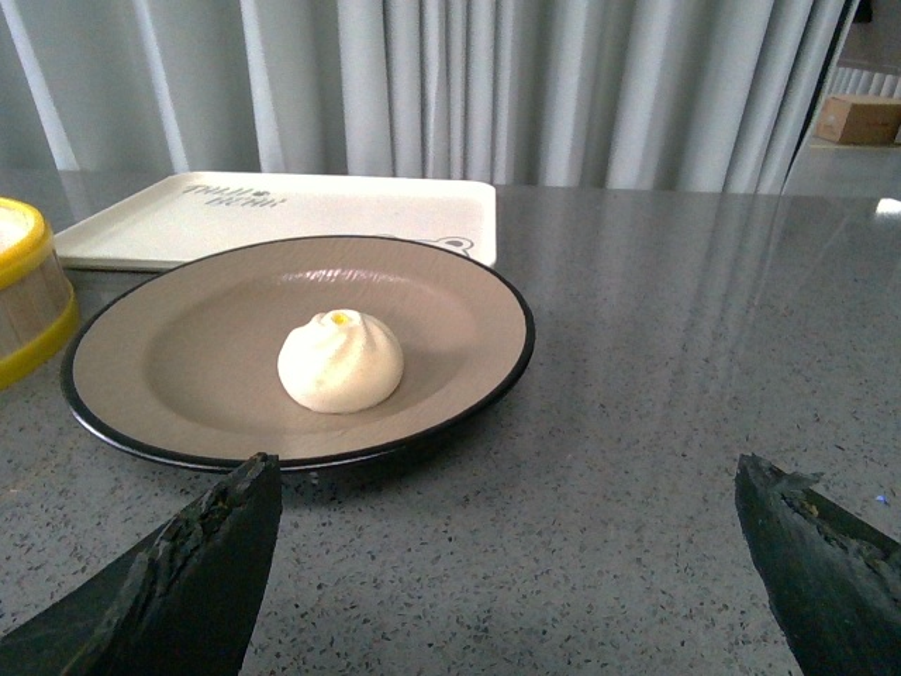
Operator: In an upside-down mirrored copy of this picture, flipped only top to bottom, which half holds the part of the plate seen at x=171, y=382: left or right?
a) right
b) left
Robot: b
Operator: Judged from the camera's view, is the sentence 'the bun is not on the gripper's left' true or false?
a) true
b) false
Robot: b
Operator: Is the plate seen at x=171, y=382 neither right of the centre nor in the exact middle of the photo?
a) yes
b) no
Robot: a
